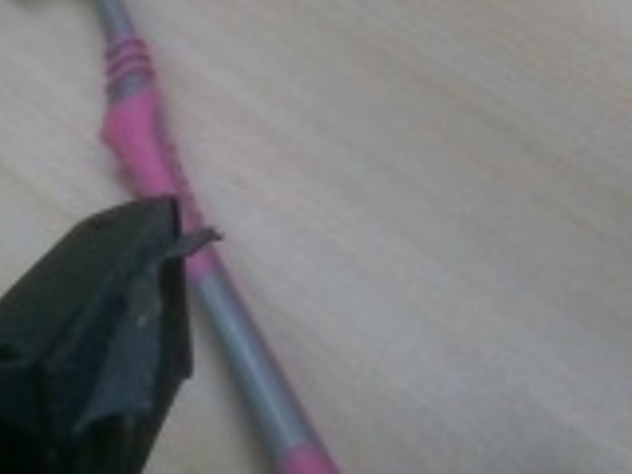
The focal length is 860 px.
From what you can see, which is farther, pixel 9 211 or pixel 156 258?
pixel 9 211

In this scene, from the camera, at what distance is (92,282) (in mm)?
78

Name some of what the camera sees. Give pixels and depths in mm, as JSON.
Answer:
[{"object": "toothbrush", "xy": [159, 159], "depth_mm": 154}]

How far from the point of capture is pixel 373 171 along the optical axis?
0.525 feet

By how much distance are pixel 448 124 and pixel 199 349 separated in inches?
2.48

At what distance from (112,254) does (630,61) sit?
0.415ft

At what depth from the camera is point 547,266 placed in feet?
0.497

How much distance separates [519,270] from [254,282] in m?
0.047

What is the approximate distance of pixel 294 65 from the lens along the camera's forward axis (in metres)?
0.170

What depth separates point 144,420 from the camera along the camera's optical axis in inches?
3.41

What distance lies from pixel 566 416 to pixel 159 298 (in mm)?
78

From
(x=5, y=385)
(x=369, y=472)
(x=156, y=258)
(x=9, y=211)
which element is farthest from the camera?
(x=9, y=211)

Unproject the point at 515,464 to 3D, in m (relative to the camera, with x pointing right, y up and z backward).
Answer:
(0.032, -0.036, -0.137)

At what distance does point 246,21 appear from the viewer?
0.175m

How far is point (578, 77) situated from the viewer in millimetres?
169

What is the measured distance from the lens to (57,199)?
0.158 m

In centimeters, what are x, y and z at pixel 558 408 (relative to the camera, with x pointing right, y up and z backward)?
(4.0, -2.8, -14.0)

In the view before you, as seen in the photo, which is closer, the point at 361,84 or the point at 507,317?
the point at 507,317
